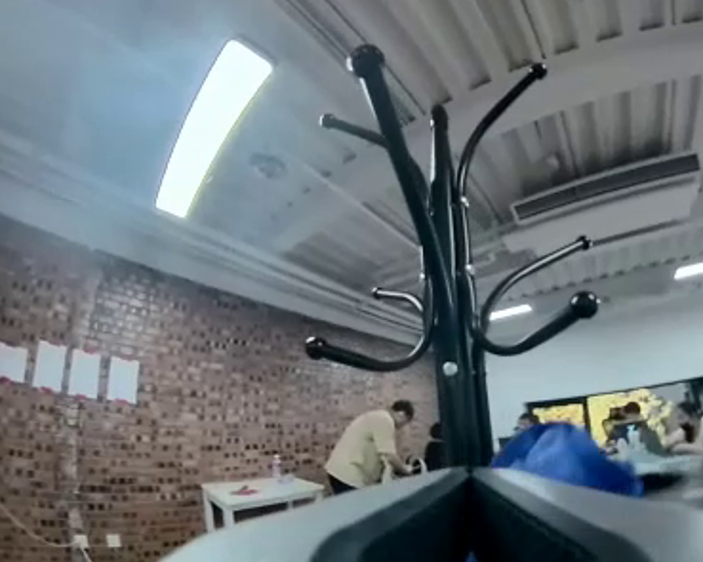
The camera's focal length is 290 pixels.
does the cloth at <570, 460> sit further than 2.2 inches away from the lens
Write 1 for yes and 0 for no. 1
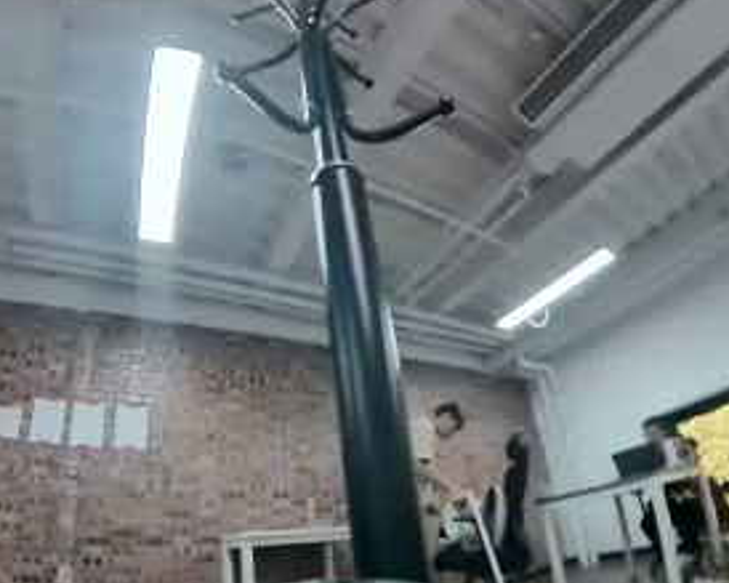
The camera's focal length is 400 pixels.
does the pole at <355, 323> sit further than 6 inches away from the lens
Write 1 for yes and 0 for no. 1
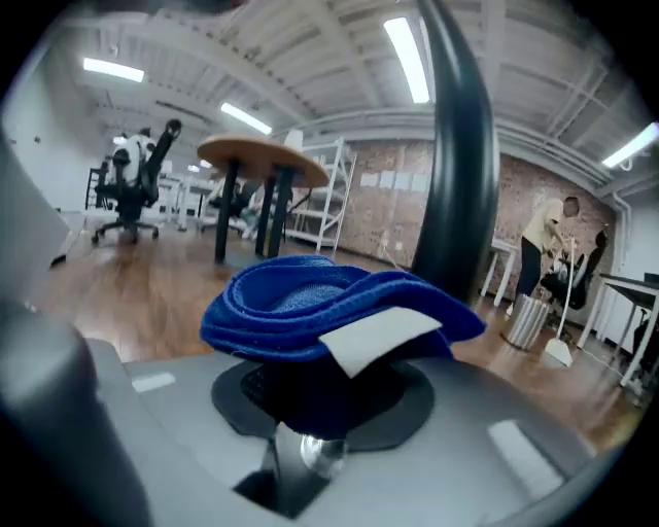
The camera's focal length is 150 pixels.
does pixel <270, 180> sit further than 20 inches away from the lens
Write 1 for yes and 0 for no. 1
